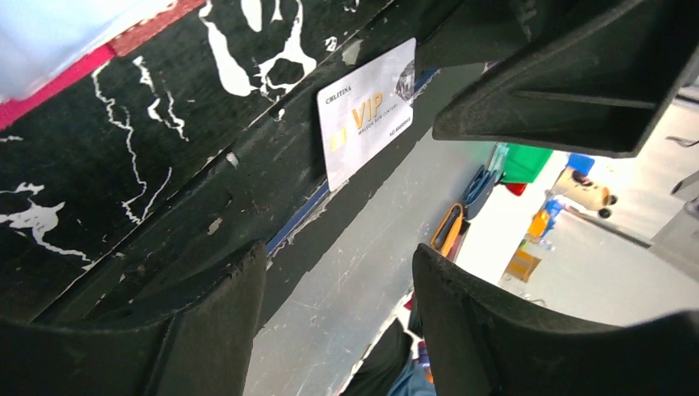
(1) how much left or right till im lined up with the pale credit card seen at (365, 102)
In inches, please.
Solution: It's 0.5 in to the right.
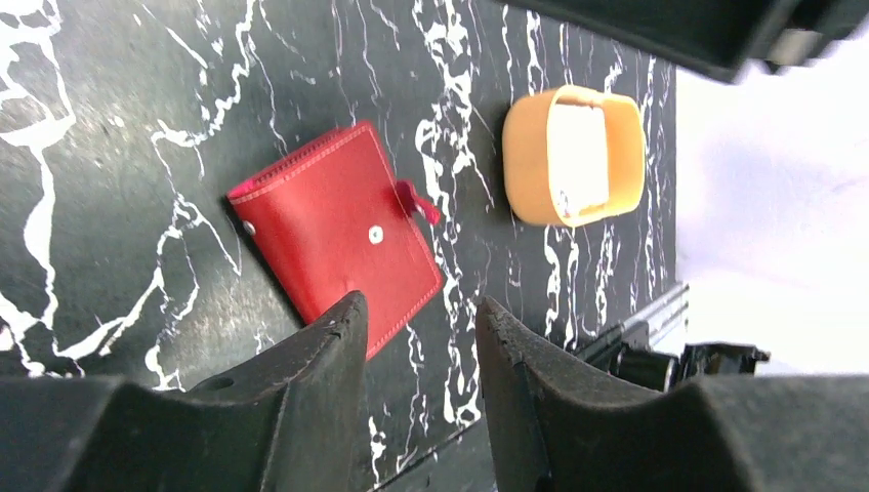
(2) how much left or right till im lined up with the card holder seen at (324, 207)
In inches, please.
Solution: It's 1.8 in to the left.
